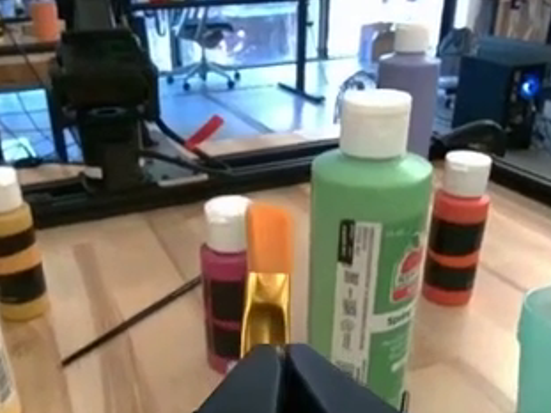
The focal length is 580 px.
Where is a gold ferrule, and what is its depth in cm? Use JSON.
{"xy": [266, 330], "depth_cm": 13.0}
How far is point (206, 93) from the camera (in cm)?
461.9
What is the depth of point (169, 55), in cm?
452.0
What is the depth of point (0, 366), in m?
0.28
